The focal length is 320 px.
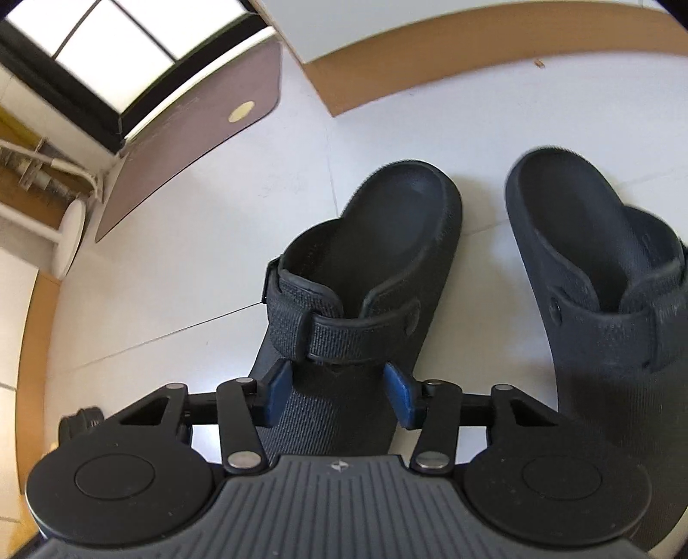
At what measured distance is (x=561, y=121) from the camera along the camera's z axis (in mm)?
222

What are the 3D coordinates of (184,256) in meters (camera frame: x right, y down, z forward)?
(-0.204, -0.046, 0.381)

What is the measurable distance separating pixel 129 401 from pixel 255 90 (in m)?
0.557

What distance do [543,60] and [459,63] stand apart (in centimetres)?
11.7

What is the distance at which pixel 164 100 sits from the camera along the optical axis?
69.1 centimetres

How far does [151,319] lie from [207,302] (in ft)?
0.383

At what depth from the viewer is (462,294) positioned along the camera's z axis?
215mm

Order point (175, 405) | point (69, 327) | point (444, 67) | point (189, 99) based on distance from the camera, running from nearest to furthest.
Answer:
point (175, 405), point (444, 67), point (69, 327), point (189, 99)

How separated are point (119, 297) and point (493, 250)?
534 mm

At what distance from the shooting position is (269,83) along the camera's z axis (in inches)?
19.00

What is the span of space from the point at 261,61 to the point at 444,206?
2.120ft

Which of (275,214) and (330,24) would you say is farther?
(275,214)

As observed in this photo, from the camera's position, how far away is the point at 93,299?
50.2 cm

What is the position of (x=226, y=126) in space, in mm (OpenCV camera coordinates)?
(-200, -289, 480)

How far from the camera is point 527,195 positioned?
154 millimetres

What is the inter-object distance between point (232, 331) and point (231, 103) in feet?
1.553

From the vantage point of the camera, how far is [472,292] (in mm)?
212

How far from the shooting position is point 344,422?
5.22 inches

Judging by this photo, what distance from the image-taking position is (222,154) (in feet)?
1.451

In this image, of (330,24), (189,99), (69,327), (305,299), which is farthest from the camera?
(189,99)

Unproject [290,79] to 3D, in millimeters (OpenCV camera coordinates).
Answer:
(-87, -363, 455)

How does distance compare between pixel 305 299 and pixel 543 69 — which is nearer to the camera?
pixel 305 299

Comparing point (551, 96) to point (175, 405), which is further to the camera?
point (551, 96)
